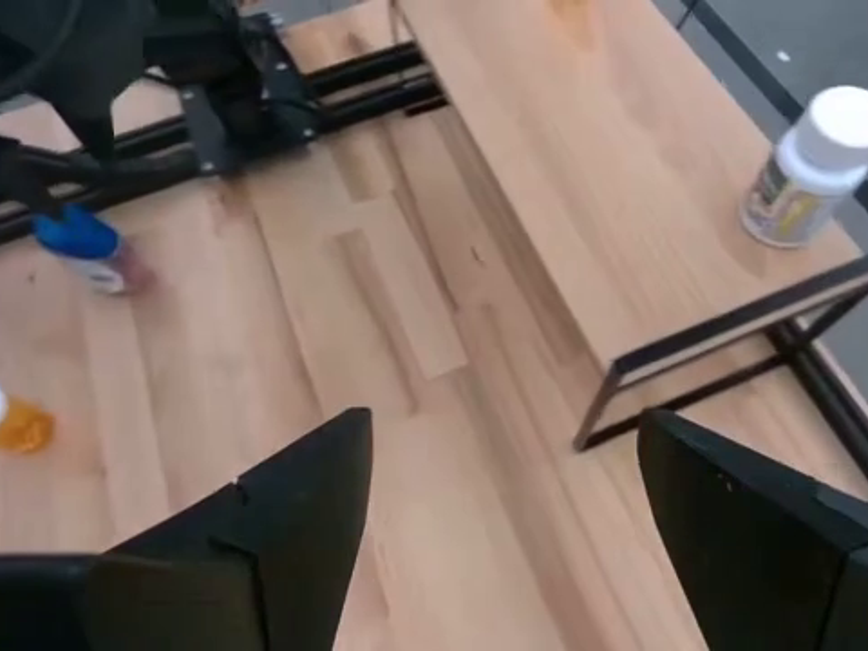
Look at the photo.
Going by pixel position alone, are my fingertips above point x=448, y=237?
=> no
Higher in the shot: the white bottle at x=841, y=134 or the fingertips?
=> the white bottle at x=841, y=134
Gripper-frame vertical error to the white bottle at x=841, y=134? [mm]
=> up: 44
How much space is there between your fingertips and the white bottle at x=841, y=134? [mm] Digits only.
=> 303
